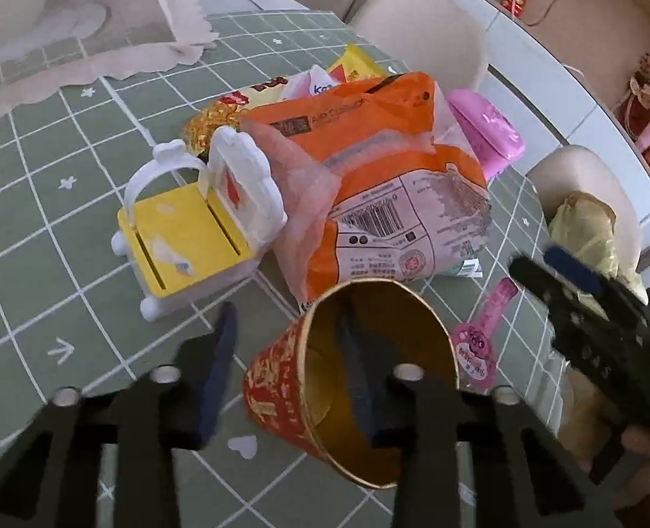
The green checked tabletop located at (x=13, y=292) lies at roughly 12.2 cm from the camera.
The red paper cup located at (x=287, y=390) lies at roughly 10.0 cm from the camera.
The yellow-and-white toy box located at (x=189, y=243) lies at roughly 15.5 cm from the camera.
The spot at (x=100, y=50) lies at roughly 21.8 cm from the camera.
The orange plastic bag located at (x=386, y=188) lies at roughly 17.3 cm from the camera.
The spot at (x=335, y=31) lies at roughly 43.7 cm from the camera.
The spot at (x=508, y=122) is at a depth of 26.2 cm.
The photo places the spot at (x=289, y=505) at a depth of 14.2 cm.
